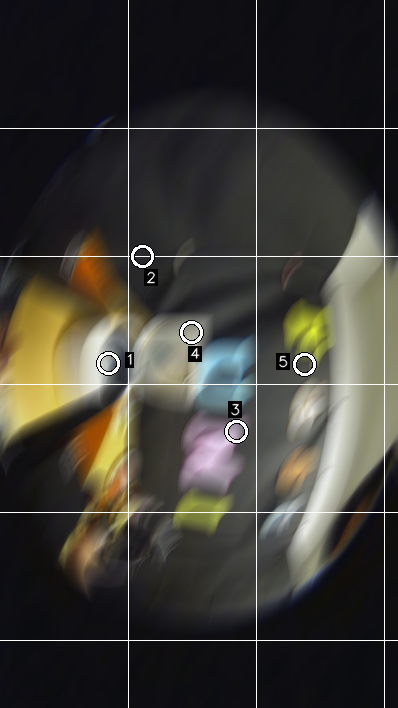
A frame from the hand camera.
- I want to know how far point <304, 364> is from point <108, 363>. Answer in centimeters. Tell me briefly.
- Somewhere around 107.0 cm.
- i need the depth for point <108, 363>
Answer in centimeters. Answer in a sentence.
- That's 57.3 cm.
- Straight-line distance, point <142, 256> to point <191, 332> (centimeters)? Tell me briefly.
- Straight line: 72.6 cm.
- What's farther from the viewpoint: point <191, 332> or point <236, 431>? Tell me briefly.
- Looks like point <236, 431>.
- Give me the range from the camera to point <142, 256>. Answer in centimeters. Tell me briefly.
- Depth: 89.7 cm.
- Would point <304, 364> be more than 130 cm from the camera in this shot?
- No
